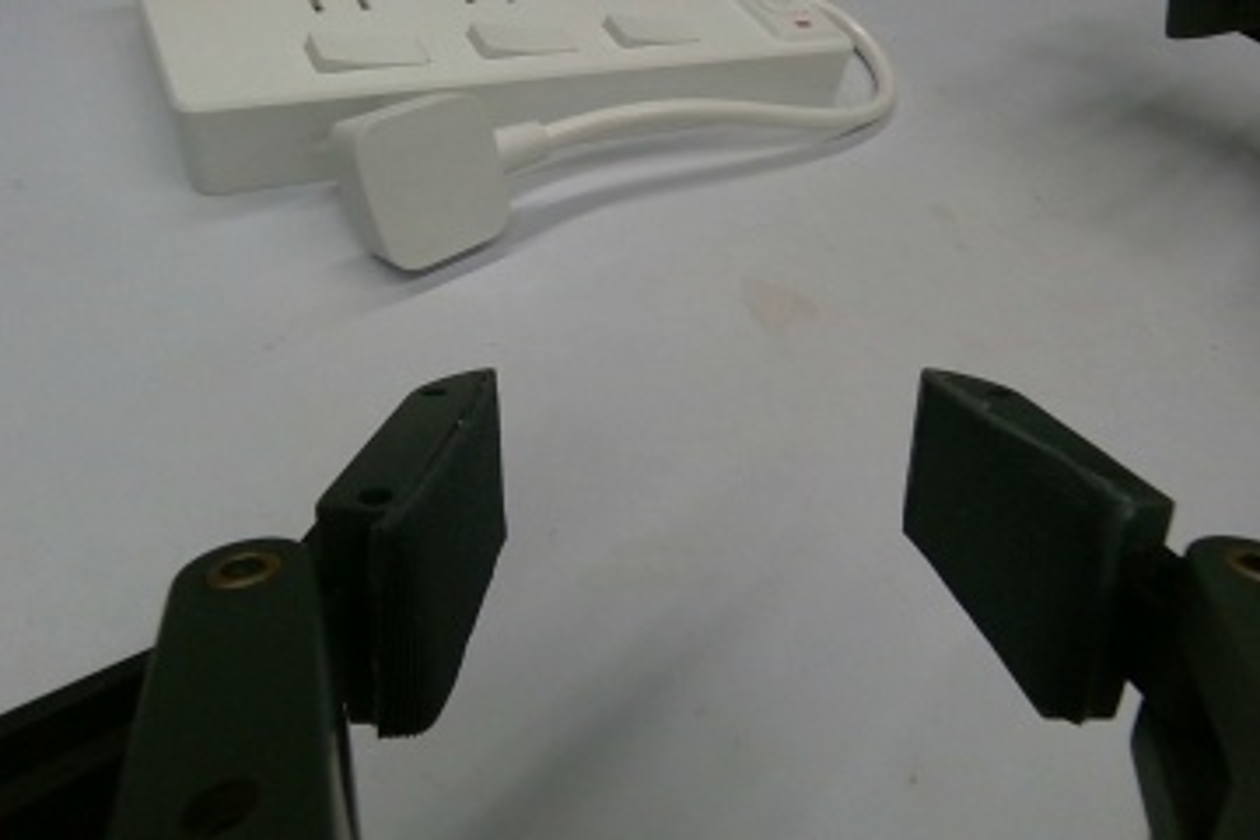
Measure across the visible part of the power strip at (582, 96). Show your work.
Actual span ≈ 20.5 cm
Endpoints: (169, 96), (831, 96)
Span in pixels = 831 - 169 = 662 px
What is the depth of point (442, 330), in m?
0.181
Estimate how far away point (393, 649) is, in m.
0.073
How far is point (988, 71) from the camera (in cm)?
33.1
